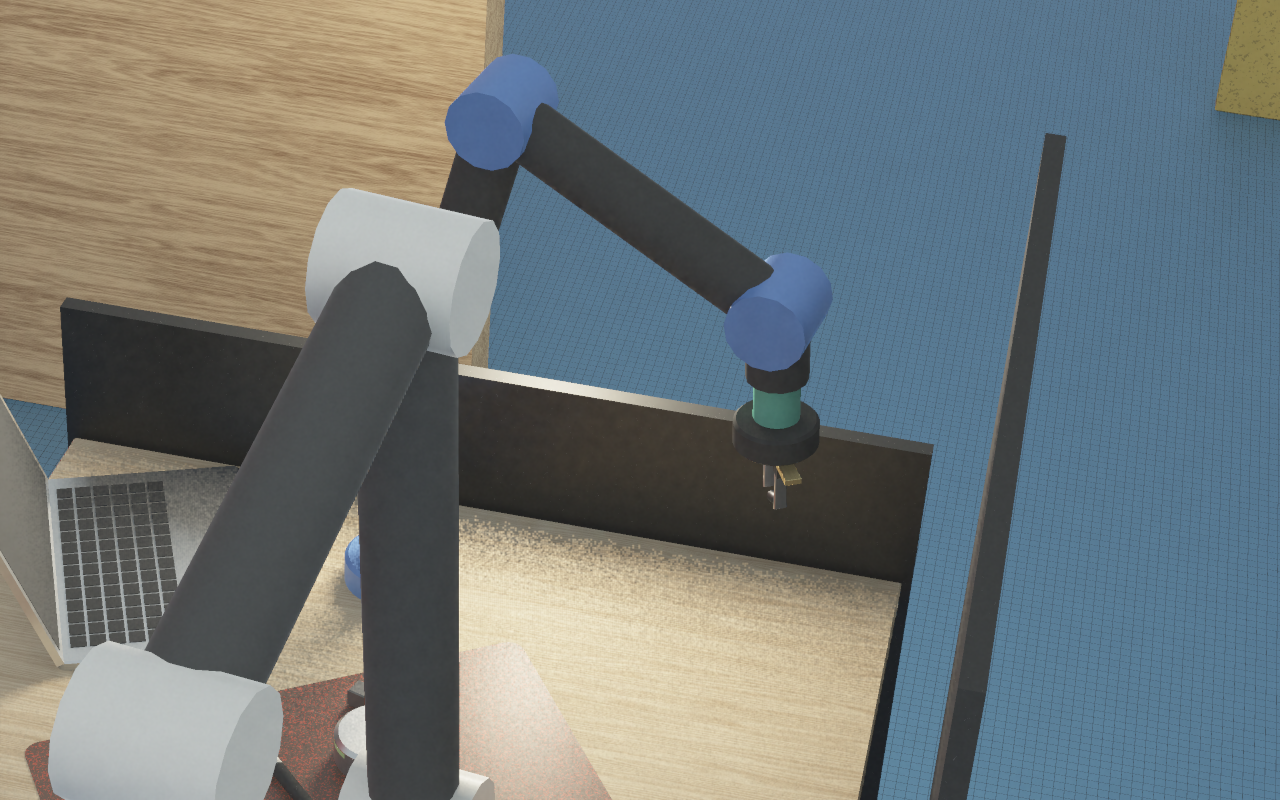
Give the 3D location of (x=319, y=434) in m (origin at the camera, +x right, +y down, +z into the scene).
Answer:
(-0.214, 0.023, 1.837)

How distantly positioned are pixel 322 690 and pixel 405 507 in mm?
647

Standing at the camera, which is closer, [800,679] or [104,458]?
[800,679]

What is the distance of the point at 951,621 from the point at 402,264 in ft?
7.631

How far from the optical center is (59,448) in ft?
14.242

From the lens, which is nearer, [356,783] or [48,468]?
[356,783]

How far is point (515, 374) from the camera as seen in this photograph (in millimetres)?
2874

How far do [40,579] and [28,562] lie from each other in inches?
1.18

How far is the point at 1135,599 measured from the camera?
13.825ft

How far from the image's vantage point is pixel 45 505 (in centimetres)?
285.9

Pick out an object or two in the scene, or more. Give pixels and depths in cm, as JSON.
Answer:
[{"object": "laptop", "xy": [98, 545], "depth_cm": 283.3}]

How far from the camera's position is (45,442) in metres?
4.351

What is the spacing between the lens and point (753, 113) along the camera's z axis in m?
5.416

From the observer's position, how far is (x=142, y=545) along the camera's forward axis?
2837 millimetres

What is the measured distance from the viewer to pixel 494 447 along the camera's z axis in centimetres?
290.9

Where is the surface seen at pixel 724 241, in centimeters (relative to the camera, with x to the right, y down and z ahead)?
(7.6, -14.3, 247.5)

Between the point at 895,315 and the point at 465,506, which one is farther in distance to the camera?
the point at 895,315

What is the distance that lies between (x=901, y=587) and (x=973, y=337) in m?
1.940
